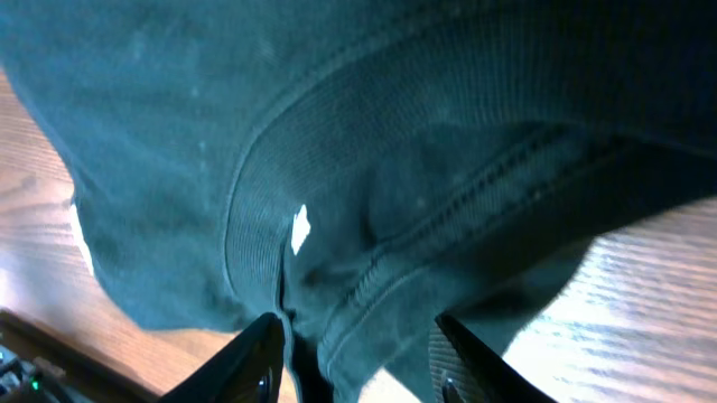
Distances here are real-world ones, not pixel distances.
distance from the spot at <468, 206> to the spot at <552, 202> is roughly 2.0 cm
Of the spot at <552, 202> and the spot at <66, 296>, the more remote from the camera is the spot at <66, 296>.
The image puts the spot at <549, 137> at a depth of 8.6 cm.
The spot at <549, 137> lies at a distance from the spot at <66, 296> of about 37.2 cm.
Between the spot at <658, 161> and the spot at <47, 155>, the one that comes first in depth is the spot at <658, 161>.
